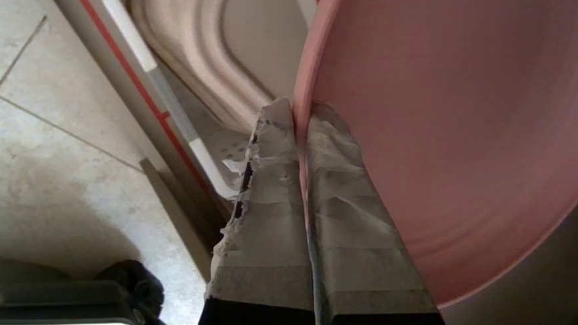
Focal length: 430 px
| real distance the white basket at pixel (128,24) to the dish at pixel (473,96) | 10.9 inches |
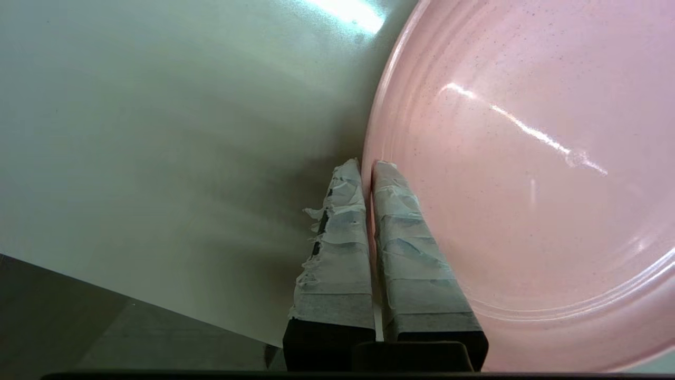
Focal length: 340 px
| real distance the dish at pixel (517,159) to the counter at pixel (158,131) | 6.5 inches |
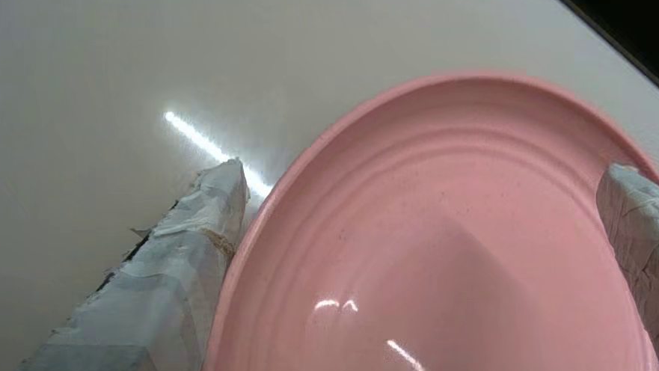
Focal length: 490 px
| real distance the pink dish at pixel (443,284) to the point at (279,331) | 2.5 inches |
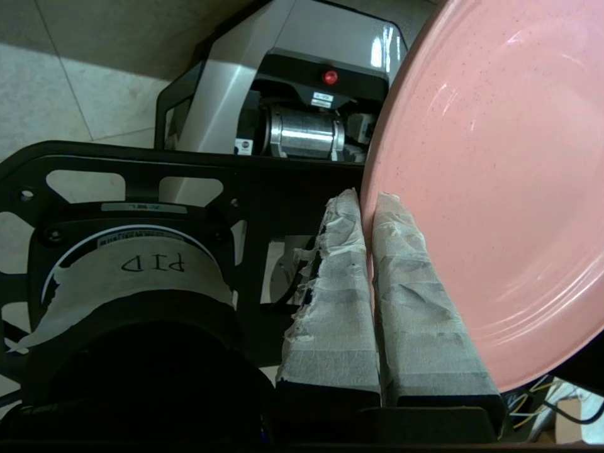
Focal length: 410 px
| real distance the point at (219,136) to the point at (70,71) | 14.3 inches |
